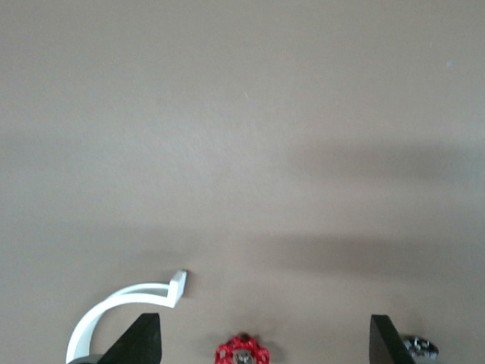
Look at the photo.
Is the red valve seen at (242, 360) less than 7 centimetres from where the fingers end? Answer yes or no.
no

